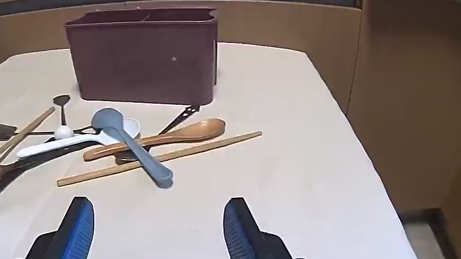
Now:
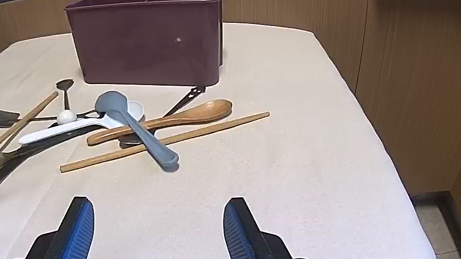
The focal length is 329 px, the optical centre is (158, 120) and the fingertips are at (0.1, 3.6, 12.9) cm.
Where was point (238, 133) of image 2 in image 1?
[231, 151]
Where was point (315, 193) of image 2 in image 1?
[308, 208]
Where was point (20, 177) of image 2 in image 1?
[18, 189]
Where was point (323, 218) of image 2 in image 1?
[315, 233]
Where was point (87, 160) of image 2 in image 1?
[84, 175]
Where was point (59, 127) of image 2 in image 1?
[57, 142]
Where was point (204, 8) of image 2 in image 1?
[200, 28]
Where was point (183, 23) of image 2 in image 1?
[179, 43]
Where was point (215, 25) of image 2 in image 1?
[210, 45]
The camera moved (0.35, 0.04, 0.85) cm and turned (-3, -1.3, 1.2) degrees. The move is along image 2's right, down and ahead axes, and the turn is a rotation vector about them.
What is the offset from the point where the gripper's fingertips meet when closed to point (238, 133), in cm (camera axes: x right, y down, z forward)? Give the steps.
In image 1: (231, 151)
Lens distortion: small
Corrected for the turn = (231, 151) rotated by (3, 1.3, -1.2) degrees = (239, 132)
Parallax in x = 239 - 238 = 1 px, too small to triangulate
Depth by eye ≈ 29.9 cm
Right of the camera = (x - centre x) × depth / focal length = (238 - 158) × 29.9 / 329 = 7.3 cm
Down from the camera = (y - centre y) × depth / focal length = (133 - 120) × 29.9 / 329 = 1.2 cm
From the fingertips = (right, down, depth) - fingertips = (7.3, 1.2, 29.9) - (0.1, 3.6, 12.9) = (7.2, -2.4, 17.0) cm
Between the fingers? no
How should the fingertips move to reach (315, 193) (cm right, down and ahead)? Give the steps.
In image 1: (308, 208)
Lens distortion: too large to triangulate
Depth by eye ≈ 22.4 cm
Right of the camera ≈ 11.9 cm
Down from the camera ≈ 5.5 cm
From the fingertips = (right, down, depth) - fingertips = (11.9, 5.5, 22.4) - (0.1, 3.6, 12.9) = (11.8, 1.9, 9.5) cm
Between the fingers? no
